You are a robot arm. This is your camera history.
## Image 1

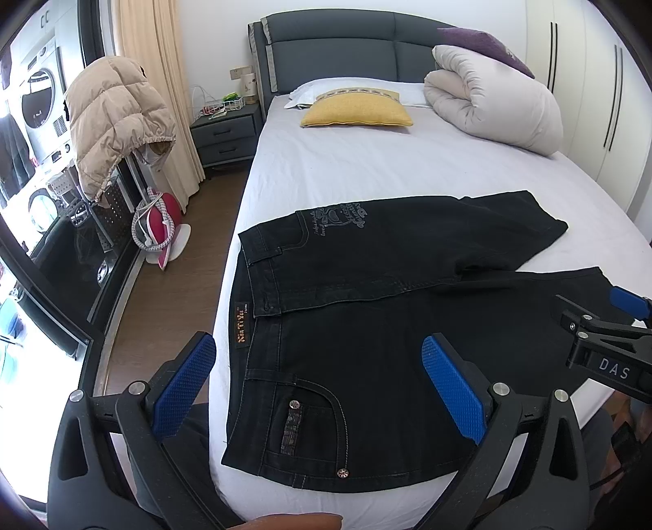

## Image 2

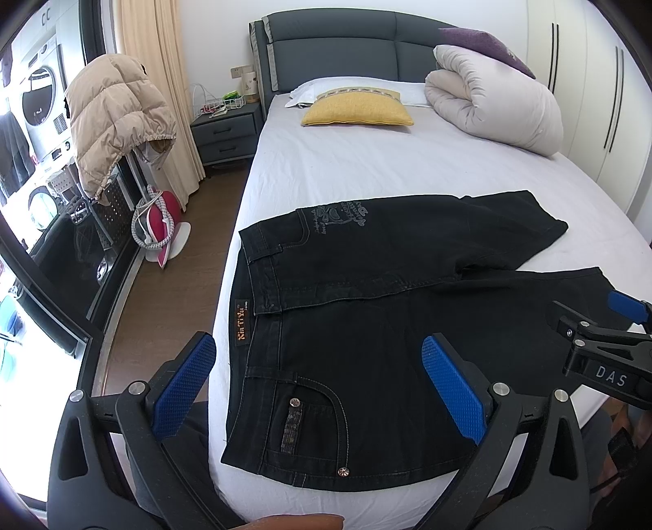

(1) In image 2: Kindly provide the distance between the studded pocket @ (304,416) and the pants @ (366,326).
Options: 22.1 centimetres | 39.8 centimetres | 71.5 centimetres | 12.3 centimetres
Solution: 12.3 centimetres
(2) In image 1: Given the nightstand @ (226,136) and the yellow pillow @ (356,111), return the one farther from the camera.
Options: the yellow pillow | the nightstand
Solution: the nightstand
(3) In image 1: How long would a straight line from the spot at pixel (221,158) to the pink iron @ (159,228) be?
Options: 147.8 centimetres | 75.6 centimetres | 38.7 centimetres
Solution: 75.6 centimetres
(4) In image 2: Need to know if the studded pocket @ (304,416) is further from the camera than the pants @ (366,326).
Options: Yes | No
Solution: No
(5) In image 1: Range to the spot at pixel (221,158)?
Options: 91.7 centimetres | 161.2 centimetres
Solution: 161.2 centimetres
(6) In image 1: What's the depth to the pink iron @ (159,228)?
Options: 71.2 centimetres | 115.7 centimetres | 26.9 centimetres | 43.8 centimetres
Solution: 115.7 centimetres
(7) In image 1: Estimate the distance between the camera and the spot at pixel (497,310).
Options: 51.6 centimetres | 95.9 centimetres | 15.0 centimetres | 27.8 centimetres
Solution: 27.8 centimetres
